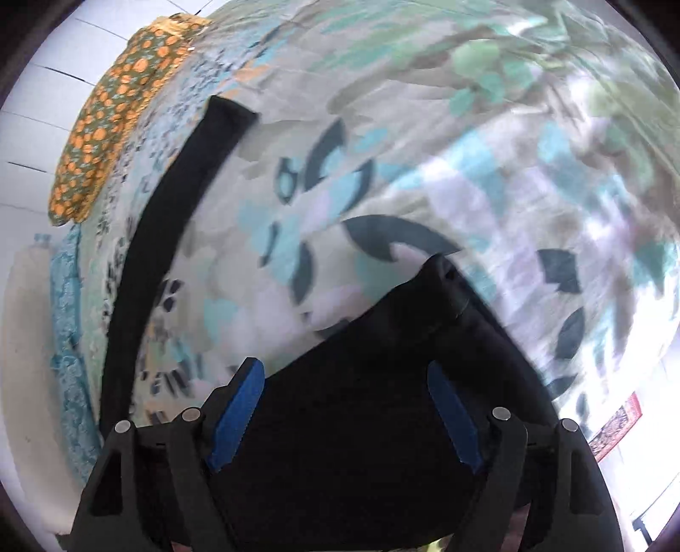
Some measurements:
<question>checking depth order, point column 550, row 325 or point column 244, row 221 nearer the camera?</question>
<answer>point column 550, row 325</answer>
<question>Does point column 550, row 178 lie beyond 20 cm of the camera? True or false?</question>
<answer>false</answer>
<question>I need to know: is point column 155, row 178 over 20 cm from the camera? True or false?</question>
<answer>true</answer>
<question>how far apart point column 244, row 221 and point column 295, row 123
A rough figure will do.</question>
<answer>10 cm</answer>
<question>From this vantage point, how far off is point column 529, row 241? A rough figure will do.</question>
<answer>11 cm</answer>
